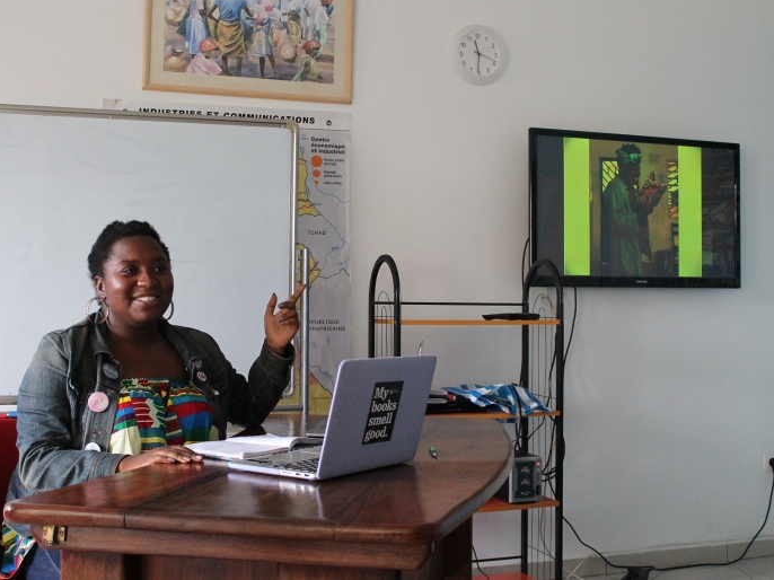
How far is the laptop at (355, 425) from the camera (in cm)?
127.7
